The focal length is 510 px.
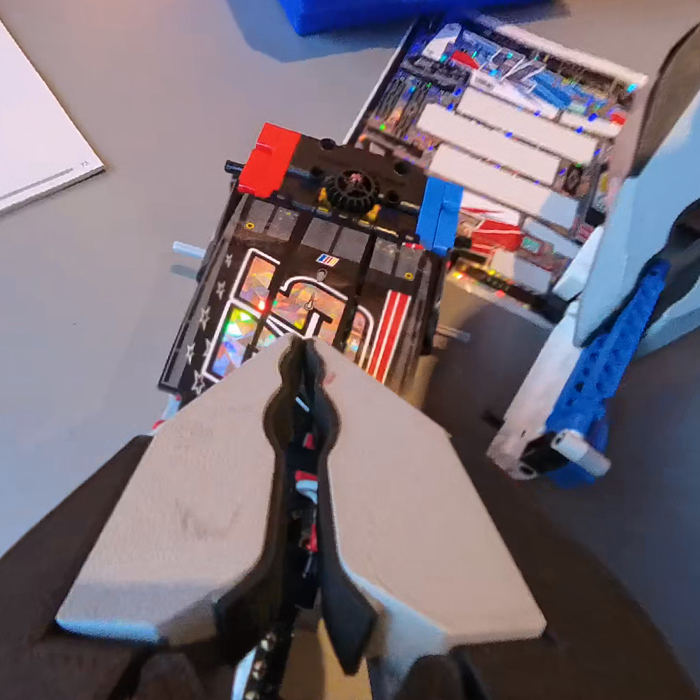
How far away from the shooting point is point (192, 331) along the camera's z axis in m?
0.151

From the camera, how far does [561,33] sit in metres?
0.366

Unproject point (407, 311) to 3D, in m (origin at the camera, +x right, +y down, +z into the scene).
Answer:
(0.017, -0.012, 0.172)

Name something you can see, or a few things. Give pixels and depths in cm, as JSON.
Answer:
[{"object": "blue beam assembly", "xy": [600, 368], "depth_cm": 19.4}, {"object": "part-built lego car", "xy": [322, 282], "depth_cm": 16.9}]

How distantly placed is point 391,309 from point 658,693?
12.6 centimetres

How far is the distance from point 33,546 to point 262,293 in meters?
0.105

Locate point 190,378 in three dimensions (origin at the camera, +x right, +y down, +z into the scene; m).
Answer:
(-0.048, 0.009, 0.146)

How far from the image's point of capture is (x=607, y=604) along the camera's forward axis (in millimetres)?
68

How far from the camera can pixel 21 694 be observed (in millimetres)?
51

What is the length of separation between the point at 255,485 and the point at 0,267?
0.204 metres

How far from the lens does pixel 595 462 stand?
0.580 feet

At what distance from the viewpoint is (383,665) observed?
0.070 m

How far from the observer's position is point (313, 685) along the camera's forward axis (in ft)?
0.576

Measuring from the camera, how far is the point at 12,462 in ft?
0.607
